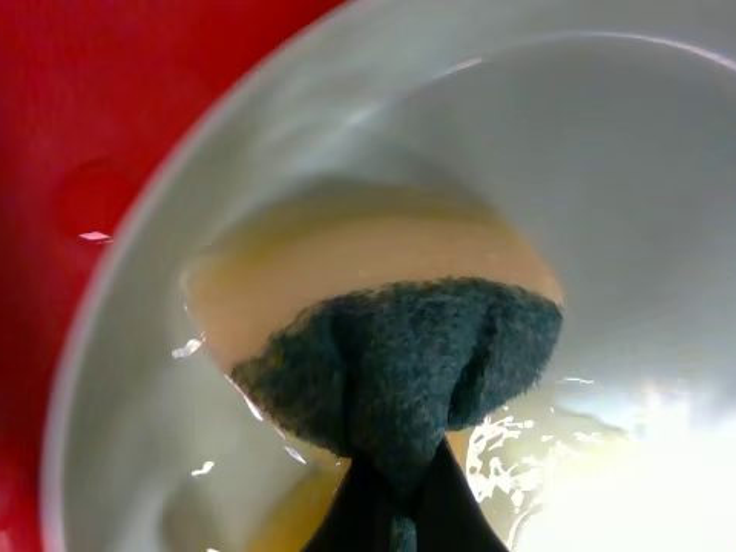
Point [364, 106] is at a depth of 0.086m.
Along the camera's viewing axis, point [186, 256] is 0.092m out.
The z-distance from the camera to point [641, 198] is 0.096m.
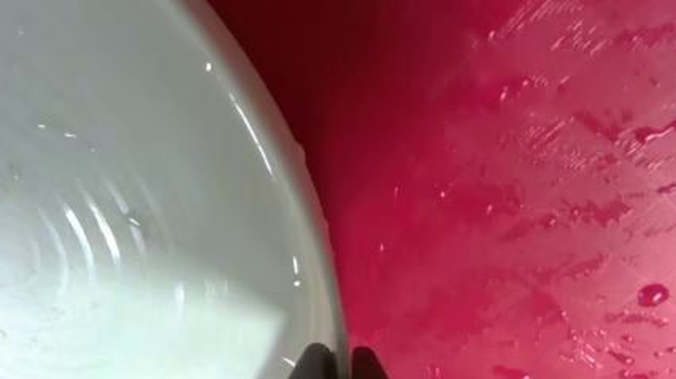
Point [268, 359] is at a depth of 0.117m.
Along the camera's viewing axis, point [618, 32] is 0.070m out.
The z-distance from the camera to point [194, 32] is 0.086m.
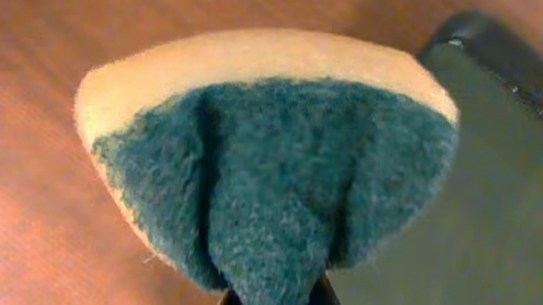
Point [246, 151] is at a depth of 0.073m.
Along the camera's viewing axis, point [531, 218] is 0.293m out.
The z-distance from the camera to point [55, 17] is 0.279m.
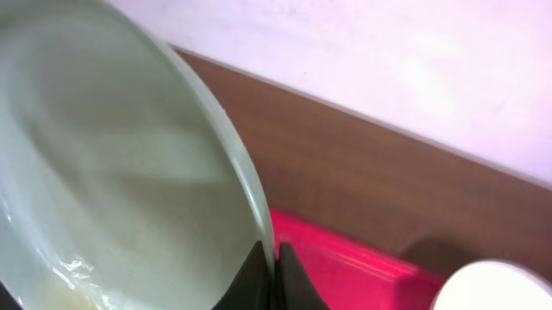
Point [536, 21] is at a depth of 0.301m.
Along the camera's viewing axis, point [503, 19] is 0.308m out.
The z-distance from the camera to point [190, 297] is 0.131m.
